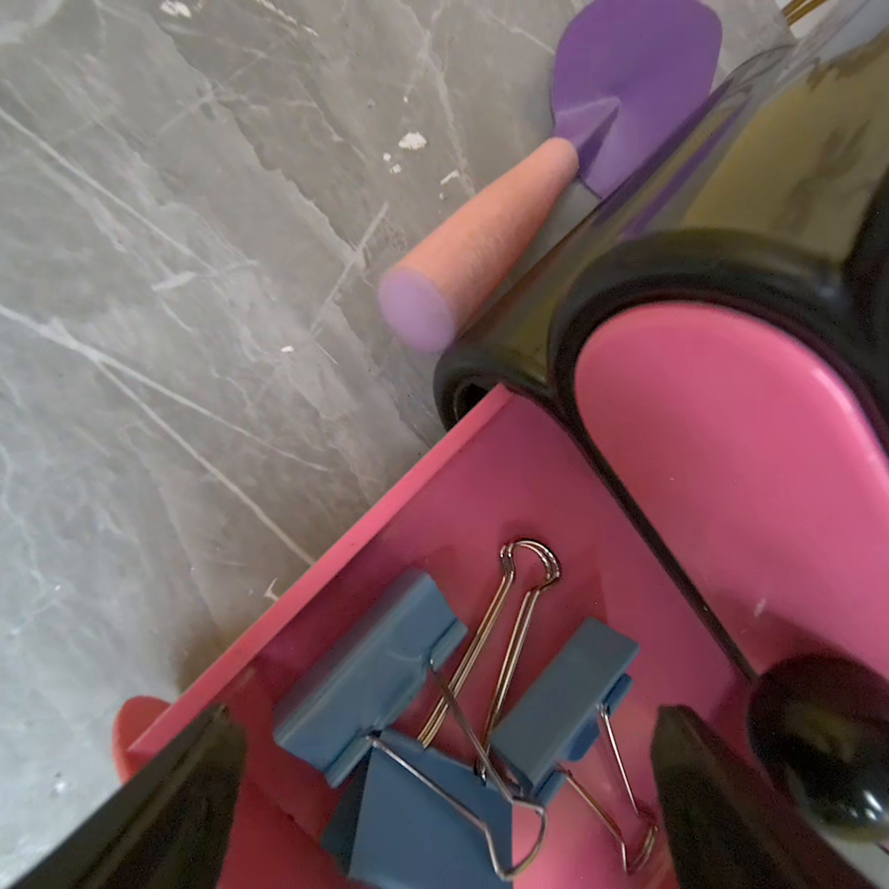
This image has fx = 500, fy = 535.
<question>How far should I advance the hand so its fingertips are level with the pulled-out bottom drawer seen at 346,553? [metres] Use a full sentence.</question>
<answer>The remaining forward travel before the fingers are even with the pulled-out bottom drawer seen at 346,553 is 0.028 m.</answer>
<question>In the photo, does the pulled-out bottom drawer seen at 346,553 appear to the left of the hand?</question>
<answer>yes</answer>
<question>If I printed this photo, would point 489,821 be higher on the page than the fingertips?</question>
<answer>No.</answer>
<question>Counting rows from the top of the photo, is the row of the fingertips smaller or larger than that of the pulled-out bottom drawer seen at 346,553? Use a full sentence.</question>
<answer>The row number is larger for the fingertips.</answer>
